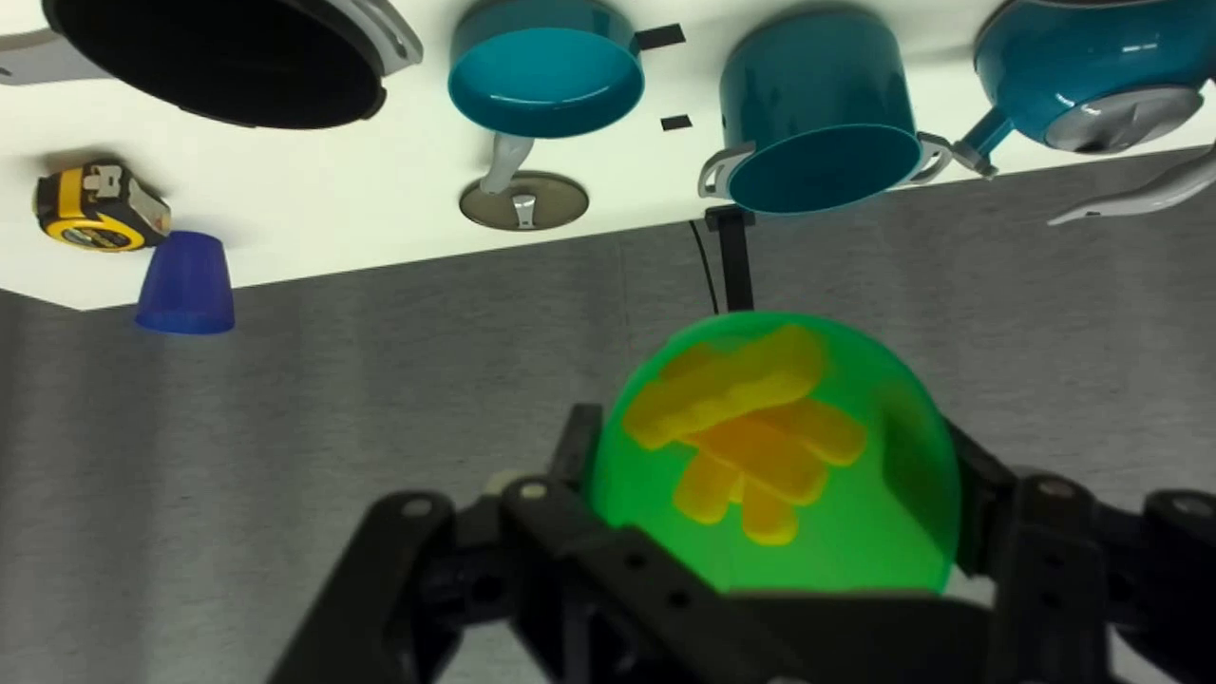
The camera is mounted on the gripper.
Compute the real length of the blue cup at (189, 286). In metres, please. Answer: Physically, the blue cup at (189, 286) is about 0.09 m in length.
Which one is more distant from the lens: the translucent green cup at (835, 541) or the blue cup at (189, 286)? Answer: Checking the translucent green cup at (835, 541) against the blue cup at (189, 286), the farther from the camera turns out to be the blue cup.
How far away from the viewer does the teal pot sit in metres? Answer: The teal pot has a depth from the camera of 0.37 m.
